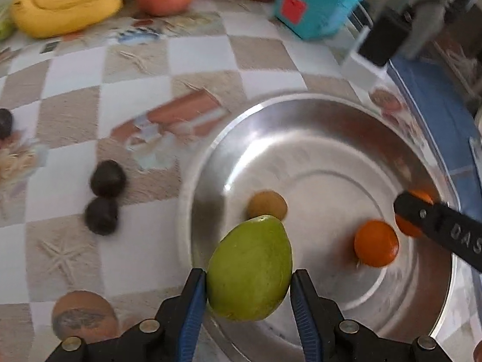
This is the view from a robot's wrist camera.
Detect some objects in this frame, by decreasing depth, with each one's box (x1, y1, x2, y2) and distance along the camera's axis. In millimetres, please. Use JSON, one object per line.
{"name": "small brown fruit", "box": [247, 190, 288, 221], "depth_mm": 179}
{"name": "small orange fruit", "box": [354, 220, 399, 267], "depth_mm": 176}
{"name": "dark purple fruit", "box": [90, 160, 126, 198], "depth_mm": 165}
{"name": "dark purple fruit", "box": [84, 196, 118, 236], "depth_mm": 155}
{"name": "green fruit", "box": [207, 215, 292, 321], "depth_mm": 107}

